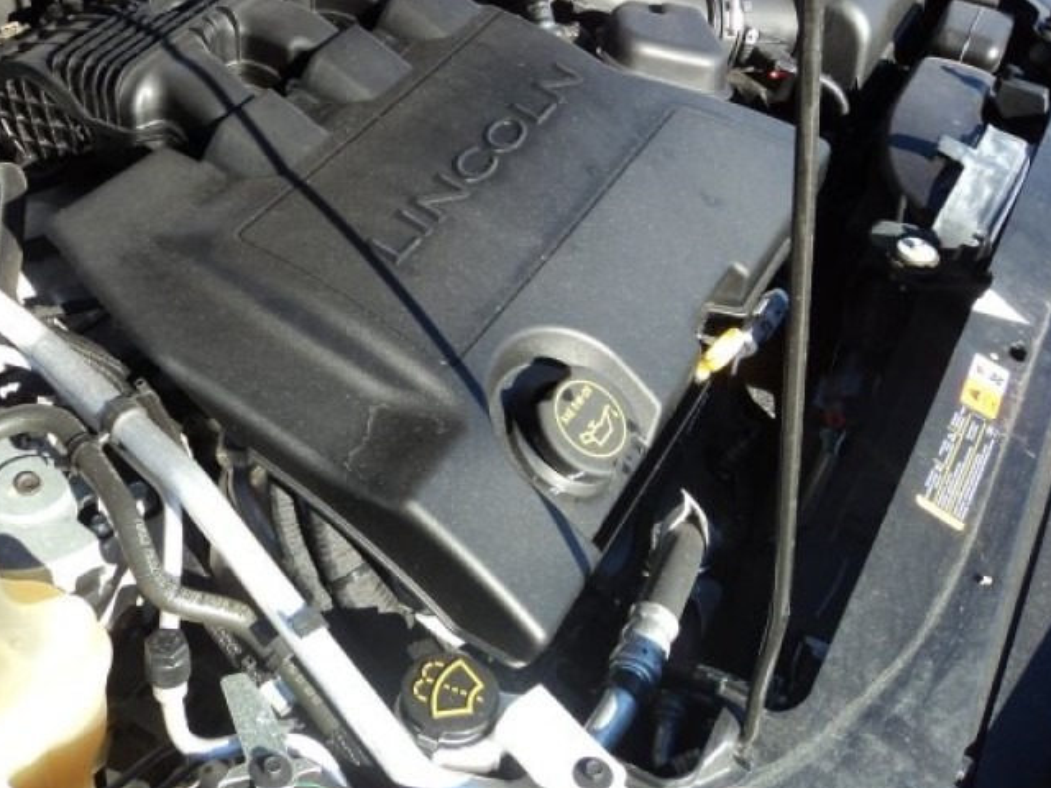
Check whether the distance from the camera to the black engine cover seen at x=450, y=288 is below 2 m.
Yep.
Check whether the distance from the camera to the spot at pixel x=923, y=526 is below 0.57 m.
Nope.
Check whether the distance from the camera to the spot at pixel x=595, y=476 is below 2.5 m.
Yep.
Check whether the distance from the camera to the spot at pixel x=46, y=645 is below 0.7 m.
Nope.
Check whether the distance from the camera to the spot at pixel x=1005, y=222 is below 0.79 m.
Nope.
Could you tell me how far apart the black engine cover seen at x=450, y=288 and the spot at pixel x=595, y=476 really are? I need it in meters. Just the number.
0.144
